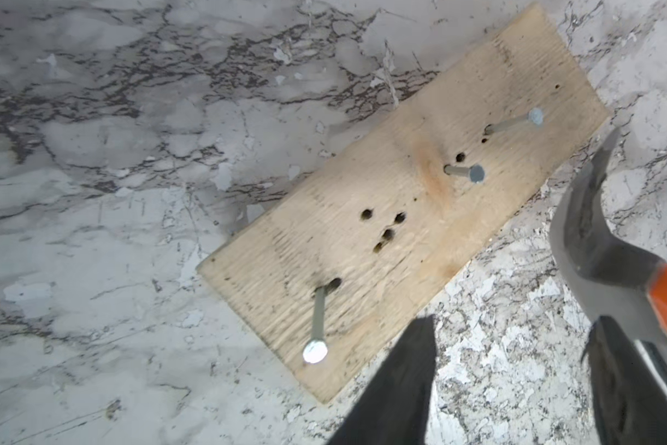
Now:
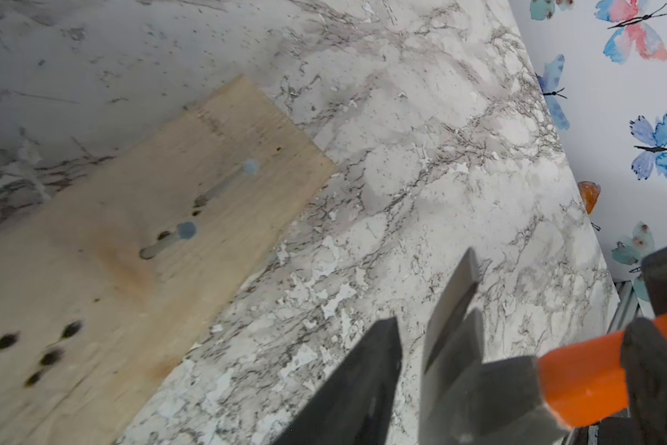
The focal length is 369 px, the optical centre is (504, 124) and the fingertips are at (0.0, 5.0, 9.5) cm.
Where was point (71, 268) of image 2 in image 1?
[403, 168]
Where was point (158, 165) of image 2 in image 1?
[463, 90]
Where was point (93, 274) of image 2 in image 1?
[415, 177]
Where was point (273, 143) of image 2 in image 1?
[553, 80]
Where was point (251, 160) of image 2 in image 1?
[534, 109]
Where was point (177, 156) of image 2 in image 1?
[476, 83]
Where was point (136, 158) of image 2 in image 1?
[448, 81]
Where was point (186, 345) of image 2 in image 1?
[466, 257]
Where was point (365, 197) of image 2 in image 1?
[628, 147]
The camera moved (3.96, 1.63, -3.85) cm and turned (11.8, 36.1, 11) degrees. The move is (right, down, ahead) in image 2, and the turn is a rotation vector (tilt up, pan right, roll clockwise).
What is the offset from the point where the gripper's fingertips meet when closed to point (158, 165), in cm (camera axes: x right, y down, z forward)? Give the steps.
Match in image 1: (463, 90)
Lens distortion: small, but non-square pixels can throw off triangulation
Depth ≈ 18.2 cm
Right of the camera = (x − centre x) × depth ÷ focal length = (158 − 504) × 18.2 ÷ 369 = -17.1 cm
Down from the camera = (y − centre y) × depth ÷ focal length = (165 − 124) × 18.2 ÷ 369 = 2.0 cm
From the fingertips = (right, down, depth) − fingertips = (-17.1, 2.0, 18.2) − (0.0, 5.0, 9.5) = (-17.1, -3.0, 8.7) cm
If I closed now, would that point be between the fingertips? no
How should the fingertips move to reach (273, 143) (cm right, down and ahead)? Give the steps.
Match in image 1: (553, 80)
Lens distortion: small, but non-square pixels can throw off triangulation
Depth ≈ 23.0 cm
Right of the camera = (x − centre x) × depth ÷ focal length = (273 − 504) × 23.0 ÷ 369 = -14.4 cm
Down from the camera = (y − centre y) × depth ÷ focal length = (143 − 124) × 23.0 ÷ 369 = 1.2 cm
From the fingertips = (right, down, depth) − fingertips = (-14.4, 1.2, 23.0) − (0.0, 5.0, 9.5) = (-14.4, -3.8, 13.5) cm
If I closed now, would that point be between the fingertips? no
